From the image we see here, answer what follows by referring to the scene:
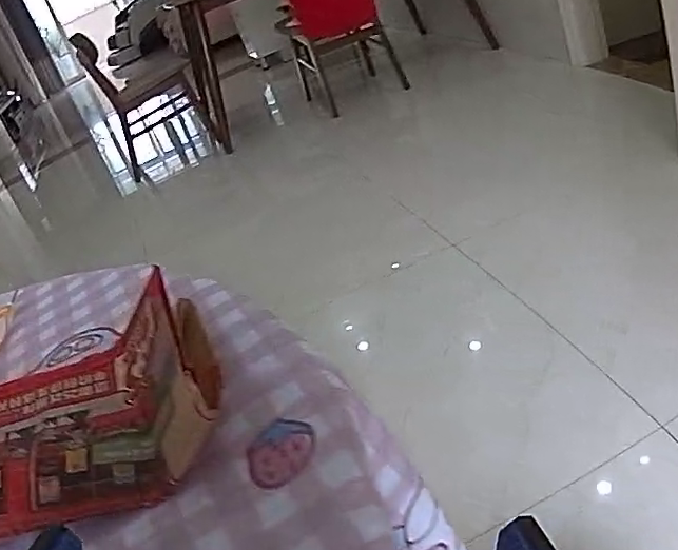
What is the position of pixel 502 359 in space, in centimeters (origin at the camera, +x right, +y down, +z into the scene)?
(31.9, 15.9, 123.6)

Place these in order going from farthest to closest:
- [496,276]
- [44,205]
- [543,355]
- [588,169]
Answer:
[44,205] → [588,169] → [496,276] → [543,355]

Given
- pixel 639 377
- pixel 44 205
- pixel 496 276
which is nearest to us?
pixel 639 377

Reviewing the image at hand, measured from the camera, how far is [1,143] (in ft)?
14.119

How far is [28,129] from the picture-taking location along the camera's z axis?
14.988 feet

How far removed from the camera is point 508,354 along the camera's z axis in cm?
124.1

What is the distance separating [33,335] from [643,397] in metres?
1.004

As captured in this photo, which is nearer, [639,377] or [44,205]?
[639,377]

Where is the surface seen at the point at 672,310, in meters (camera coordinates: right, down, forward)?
(0.674, 0.053, 1.196)

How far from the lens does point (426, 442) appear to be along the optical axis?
3.677 ft

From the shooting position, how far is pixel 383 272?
1632 millimetres

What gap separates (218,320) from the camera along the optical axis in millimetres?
306

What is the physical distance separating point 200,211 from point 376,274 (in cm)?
99.7

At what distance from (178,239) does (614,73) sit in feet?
5.878

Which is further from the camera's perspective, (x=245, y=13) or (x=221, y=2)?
(x=245, y=13)

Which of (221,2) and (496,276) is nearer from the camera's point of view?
(496,276)

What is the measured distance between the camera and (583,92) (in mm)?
2255

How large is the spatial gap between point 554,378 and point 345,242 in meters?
0.823

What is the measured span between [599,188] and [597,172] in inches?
3.87

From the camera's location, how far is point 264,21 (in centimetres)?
402.0

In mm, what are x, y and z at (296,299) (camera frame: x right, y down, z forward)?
(-107, 62, 1656)

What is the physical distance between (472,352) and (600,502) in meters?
0.449

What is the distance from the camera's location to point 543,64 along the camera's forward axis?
2643mm
